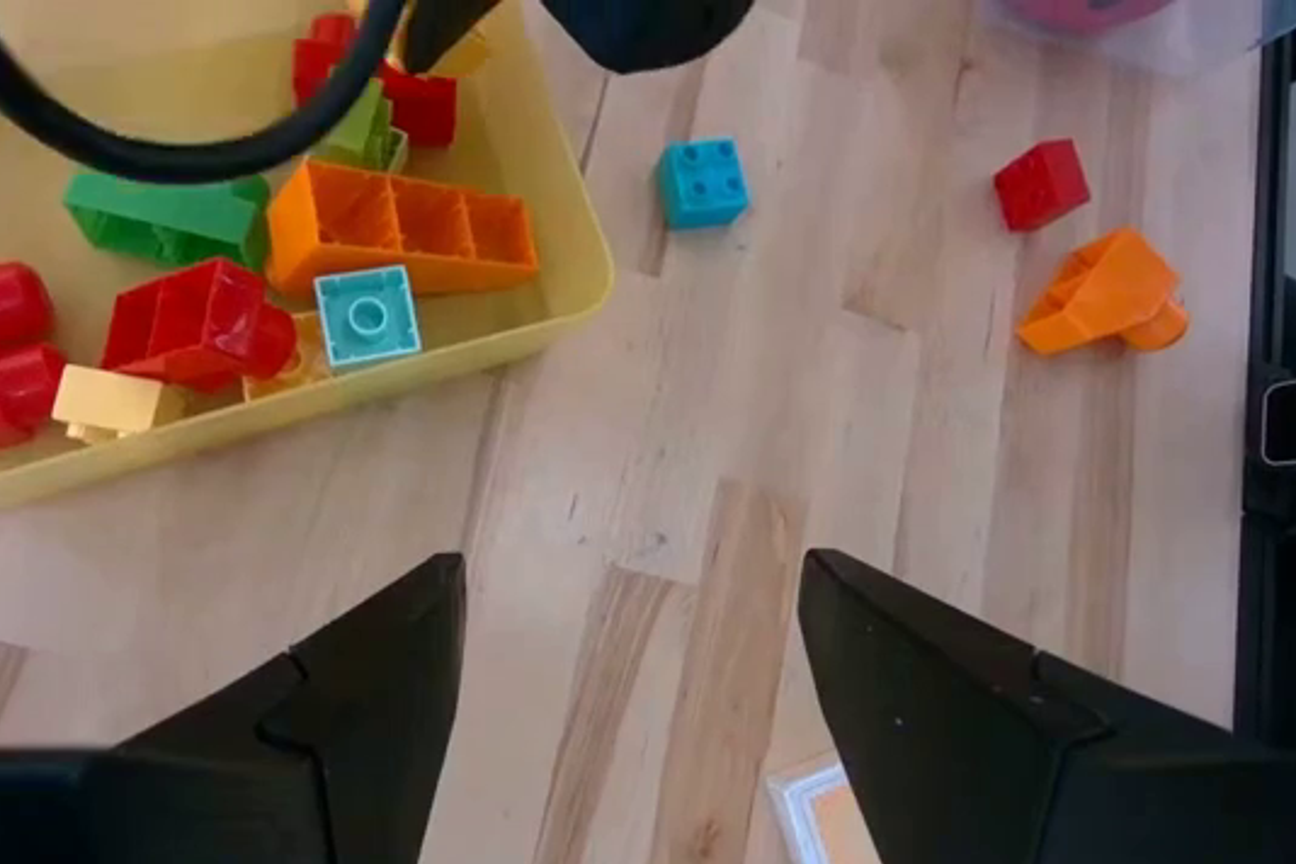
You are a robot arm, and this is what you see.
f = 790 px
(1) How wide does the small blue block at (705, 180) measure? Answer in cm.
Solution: ~3.9 cm
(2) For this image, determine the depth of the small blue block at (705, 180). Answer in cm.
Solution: ~34.3 cm
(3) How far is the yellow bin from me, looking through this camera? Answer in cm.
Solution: ~27.3 cm
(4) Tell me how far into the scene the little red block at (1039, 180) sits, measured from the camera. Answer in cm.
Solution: ~37.3 cm
